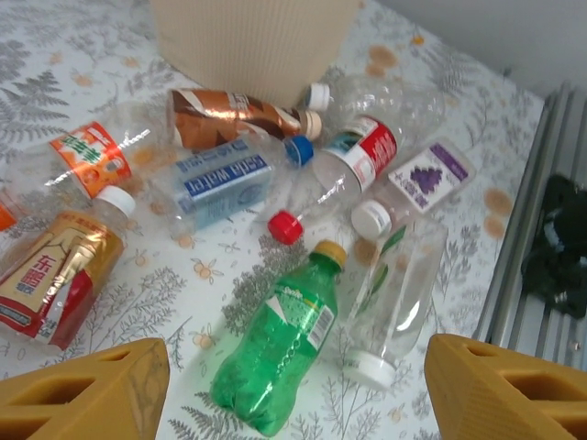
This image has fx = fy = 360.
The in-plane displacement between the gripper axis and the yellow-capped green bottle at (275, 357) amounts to 1.3 centimeters to the left and 13.1 centimeters down.
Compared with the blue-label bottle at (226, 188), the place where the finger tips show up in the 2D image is lower.
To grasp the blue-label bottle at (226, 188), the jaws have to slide left.
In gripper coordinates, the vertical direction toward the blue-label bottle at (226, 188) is down.
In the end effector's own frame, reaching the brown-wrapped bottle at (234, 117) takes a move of 5.9 centimeters to the left, 1.1 centimeters up and 29.1 centimeters forward.
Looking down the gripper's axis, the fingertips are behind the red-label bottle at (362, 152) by 27.5 centimeters.
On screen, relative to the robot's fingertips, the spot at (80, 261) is higher.
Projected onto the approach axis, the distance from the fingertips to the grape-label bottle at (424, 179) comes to 30.0 centimeters.
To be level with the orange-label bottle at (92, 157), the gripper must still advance 22.3 centimeters.
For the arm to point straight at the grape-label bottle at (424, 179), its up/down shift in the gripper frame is 5.4 centimeters down.
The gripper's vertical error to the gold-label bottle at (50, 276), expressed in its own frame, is 6.9 centimeters down.
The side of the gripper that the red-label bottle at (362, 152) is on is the right.
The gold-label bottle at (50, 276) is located 22.7 centimeters from the end effector's fingertips.
